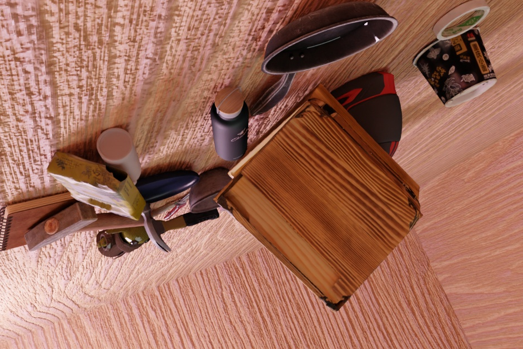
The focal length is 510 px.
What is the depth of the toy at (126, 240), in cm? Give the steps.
Edges: (96, 245), (149, 239)
Actual span parallel to the image plane ≈ 13.1 cm
Span in the image = √((149 − 96)² + (245 − 239)²) = 53 px
Distance = focal length × actual span ÷ span in the image = 510 × 13.1 ÷ 53 = 126.1 cm
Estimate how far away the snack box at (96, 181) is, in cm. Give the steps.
Edges: (47, 167), (145, 202)
Actual span parallel to the image plane ≈ 17.0 cm
Span in the image = √((145 − 47)² + (202 − 167)²) = 104 px
Distance = focal length × actual span ÷ span in the image = 510 × 17.0 ÷ 104 = 83.4 cm
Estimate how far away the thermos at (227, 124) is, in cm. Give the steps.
Edges: (229, 87), (229, 161)
Actual span parallel to the image plane ≈ 12.2 cm
Span in the image = 161 − 87 = 74 px
Distance = focal length × actual span ÷ span in the image = 510 × 12.2 ÷ 74 = 84.1 cm
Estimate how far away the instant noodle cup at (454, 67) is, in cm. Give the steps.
Edges: (413, 64), (482, 39)
Actual span parallel to the image plane ≈ 14.2 cm
Span in the image = √((482 − 413)² + (64 − 39)²) = 73 px
Distance = focal length × actual span ÷ span in the image = 510 × 14.2 ÷ 73 = 99.2 cm
